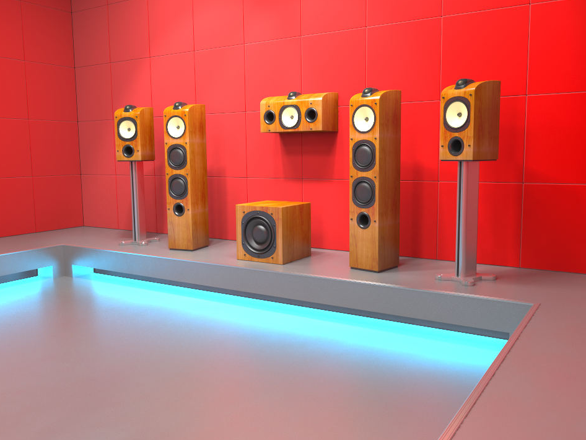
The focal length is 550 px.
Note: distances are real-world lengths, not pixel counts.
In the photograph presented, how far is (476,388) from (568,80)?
212cm

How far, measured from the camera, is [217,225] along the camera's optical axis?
445 cm

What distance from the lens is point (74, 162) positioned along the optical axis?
524 cm

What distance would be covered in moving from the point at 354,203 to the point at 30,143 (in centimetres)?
320

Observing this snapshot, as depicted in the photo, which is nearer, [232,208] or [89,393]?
[89,393]

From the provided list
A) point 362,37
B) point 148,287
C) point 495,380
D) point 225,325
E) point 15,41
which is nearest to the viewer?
point 495,380

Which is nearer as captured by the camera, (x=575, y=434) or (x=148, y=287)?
(x=575, y=434)

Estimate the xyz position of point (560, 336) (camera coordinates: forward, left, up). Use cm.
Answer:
(203, -100, -43)

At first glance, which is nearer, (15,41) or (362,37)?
(362,37)

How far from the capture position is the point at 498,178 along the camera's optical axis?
324 centimetres

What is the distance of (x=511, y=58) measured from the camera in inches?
123

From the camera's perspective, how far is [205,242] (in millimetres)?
4059

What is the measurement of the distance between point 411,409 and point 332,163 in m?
2.13

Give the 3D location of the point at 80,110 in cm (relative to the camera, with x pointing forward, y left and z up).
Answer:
(520, 200, 103)

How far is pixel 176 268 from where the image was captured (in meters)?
3.65

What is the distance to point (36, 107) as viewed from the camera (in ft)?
16.0

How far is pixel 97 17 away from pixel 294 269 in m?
3.23

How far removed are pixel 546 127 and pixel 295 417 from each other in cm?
218

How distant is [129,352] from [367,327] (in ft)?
4.03

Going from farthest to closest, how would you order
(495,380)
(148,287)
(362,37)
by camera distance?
(148,287)
(362,37)
(495,380)

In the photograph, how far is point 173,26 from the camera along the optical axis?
4.48 meters

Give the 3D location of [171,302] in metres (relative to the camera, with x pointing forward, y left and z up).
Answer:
(3.50, 0.77, -0.53)

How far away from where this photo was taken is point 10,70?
15.3ft
